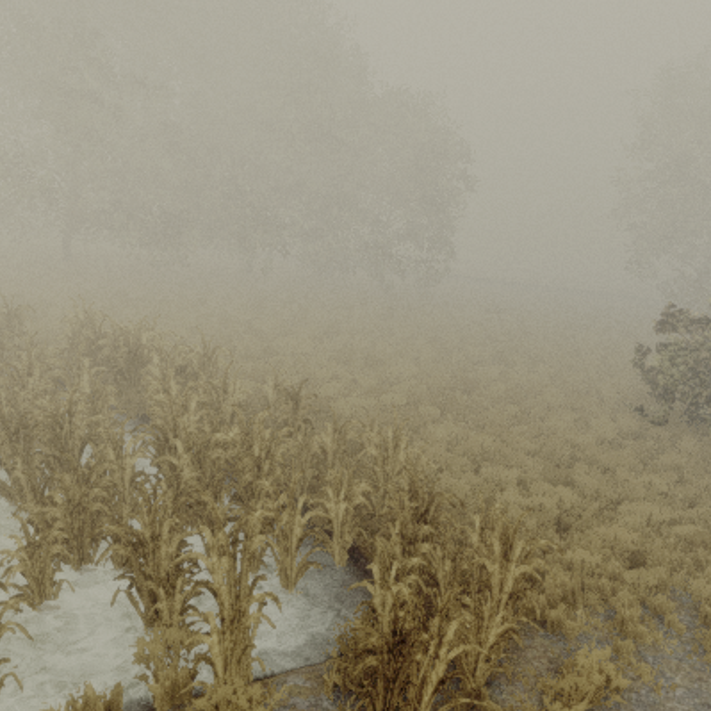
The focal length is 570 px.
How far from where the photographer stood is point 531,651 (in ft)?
21.2

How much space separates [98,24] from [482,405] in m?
27.8

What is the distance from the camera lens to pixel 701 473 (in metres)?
12.3

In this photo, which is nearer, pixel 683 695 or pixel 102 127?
pixel 683 695

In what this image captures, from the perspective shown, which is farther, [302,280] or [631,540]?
[302,280]

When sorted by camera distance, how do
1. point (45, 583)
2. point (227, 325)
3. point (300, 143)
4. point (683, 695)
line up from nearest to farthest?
point (683, 695) → point (45, 583) → point (227, 325) → point (300, 143)

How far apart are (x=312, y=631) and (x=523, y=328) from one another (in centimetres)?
2422

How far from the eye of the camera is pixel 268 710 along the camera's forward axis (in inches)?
206

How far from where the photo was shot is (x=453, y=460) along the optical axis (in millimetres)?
10824

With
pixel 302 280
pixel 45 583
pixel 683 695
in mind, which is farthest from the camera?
pixel 302 280

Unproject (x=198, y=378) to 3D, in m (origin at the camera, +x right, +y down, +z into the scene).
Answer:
(-3.25, 0.53, 12.28)

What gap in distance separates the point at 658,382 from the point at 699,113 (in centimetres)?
2554

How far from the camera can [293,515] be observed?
23.6ft

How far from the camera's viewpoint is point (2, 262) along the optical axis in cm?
2859

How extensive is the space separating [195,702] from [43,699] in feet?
7.54

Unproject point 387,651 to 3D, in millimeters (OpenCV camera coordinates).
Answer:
(289, 2578, 4806)

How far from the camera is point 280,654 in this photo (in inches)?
257

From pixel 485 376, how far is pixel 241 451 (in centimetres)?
1179

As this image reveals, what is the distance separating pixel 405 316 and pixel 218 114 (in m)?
15.0

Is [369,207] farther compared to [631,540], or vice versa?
[369,207]

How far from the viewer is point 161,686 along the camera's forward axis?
5515mm

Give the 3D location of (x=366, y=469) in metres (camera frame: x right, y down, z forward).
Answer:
(0.21, 2.00, 9.80)

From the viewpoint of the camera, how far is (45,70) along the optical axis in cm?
2545
